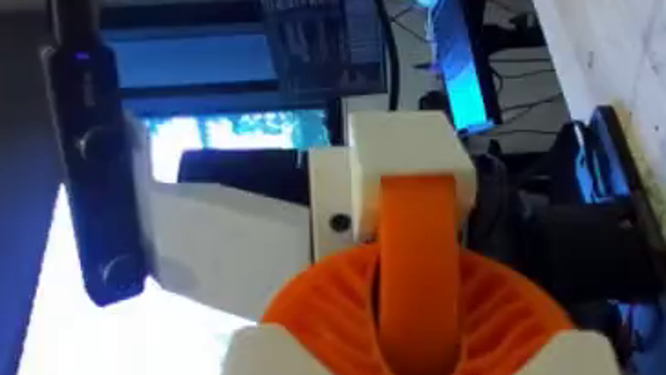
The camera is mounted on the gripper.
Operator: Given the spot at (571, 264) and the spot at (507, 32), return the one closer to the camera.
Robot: The spot at (571, 264).
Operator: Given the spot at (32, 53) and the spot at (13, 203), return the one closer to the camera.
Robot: The spot at (13, 203).
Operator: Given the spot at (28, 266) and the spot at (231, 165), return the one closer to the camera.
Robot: The spot at (231, 165).
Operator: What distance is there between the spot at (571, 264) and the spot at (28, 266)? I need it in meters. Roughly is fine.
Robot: About 3.0 meters.
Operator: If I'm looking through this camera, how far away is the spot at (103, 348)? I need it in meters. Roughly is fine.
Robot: About 2.7 meters.
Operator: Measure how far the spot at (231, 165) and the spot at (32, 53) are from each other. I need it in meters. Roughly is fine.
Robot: About 3.9 meters.
